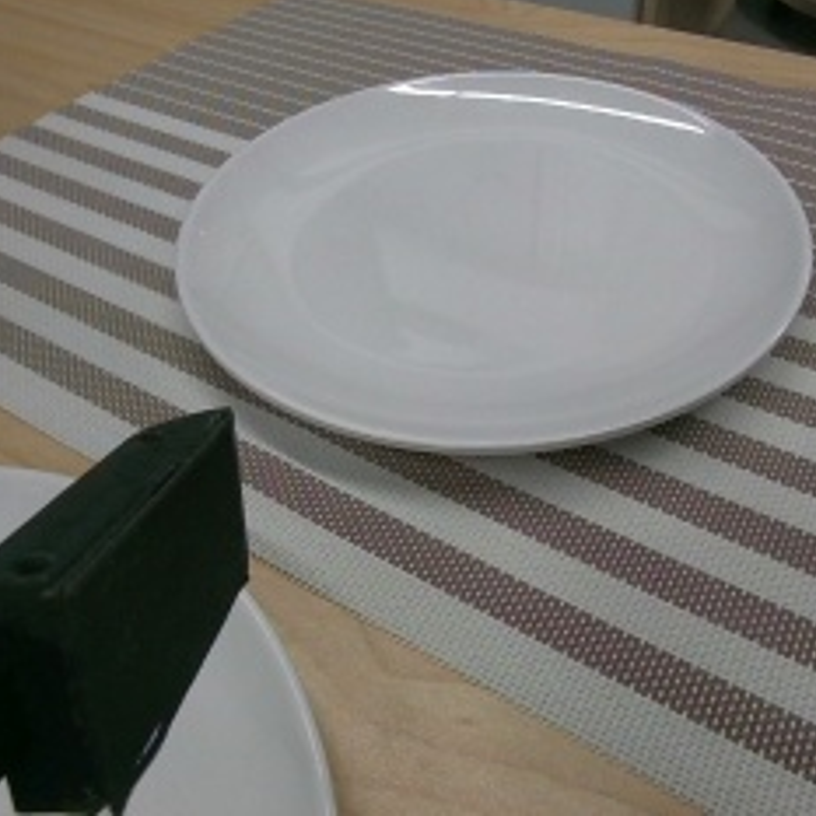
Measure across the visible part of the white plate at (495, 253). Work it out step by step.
Real span: about 19.2 cm
Edge pixels: (180, 262), (810, 262)
Apparent span = 810 - 180 = 630 px
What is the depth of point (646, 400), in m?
0.20
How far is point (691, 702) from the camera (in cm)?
15.9
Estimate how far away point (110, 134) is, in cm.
32.8
